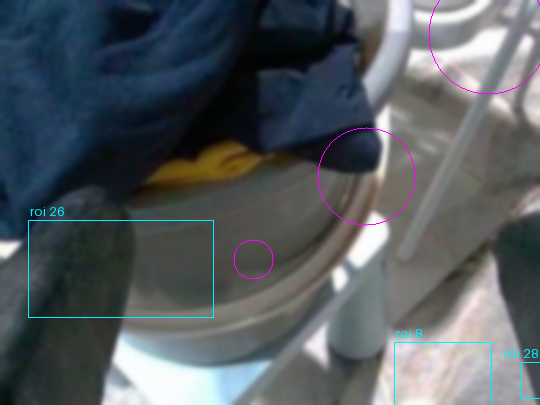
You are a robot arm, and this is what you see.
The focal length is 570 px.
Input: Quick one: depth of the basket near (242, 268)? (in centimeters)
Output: 34.0
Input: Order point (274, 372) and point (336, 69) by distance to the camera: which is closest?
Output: point (336, 69)
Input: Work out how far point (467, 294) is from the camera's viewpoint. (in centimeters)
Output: 84.1
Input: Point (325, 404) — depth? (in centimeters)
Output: 76.2
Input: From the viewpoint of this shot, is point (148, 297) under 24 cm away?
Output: no
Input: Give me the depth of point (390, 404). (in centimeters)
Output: 75.7
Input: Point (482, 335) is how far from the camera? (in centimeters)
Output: 80.3
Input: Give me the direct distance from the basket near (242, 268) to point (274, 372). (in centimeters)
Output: 24.5
